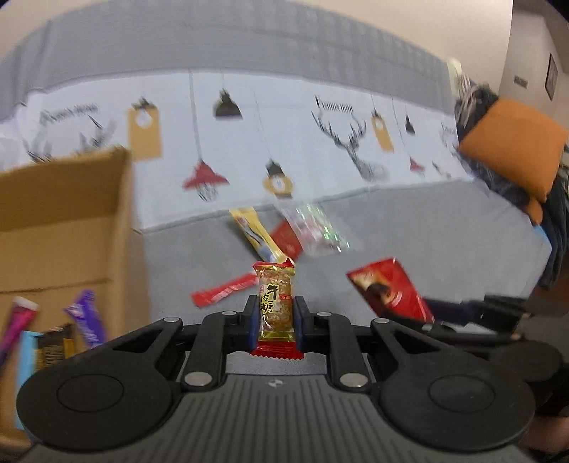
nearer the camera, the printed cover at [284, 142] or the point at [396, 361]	point at [396, 361]
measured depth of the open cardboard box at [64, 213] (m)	0.300
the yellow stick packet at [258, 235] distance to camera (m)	0.367
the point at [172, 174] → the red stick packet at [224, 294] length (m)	0.239
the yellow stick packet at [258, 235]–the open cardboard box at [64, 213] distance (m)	0.302
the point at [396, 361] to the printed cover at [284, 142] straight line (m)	0.516
